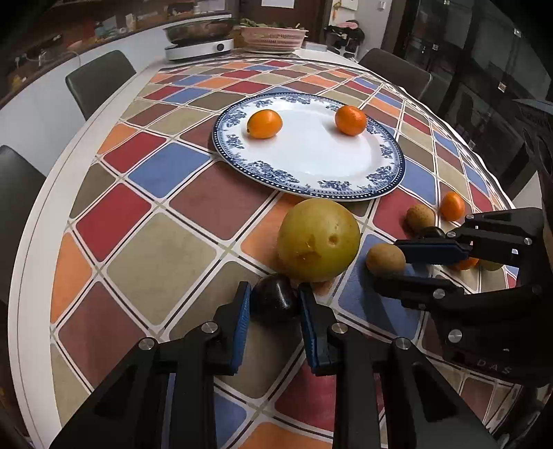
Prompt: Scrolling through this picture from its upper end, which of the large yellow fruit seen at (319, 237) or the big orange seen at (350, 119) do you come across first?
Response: the big orange

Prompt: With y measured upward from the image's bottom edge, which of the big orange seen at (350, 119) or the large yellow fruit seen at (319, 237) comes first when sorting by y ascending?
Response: the large yellow fruit

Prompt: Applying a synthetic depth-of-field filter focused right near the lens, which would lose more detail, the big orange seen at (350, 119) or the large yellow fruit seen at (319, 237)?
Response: the big orange

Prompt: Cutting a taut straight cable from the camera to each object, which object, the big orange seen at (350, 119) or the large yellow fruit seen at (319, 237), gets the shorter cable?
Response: the large yellow fruit

